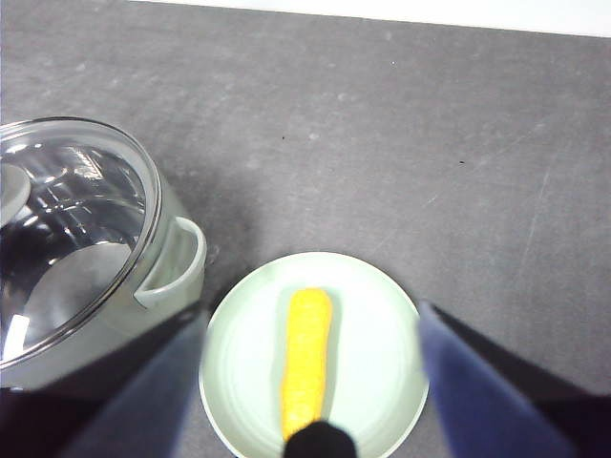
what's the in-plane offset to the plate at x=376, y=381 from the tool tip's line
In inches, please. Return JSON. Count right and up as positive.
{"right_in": 2.2, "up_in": -7.5}

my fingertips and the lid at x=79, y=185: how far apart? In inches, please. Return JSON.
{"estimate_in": 15.1}

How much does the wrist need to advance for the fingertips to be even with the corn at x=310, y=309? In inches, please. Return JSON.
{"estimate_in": 8.4}

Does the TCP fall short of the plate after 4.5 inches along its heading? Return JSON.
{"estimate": true}

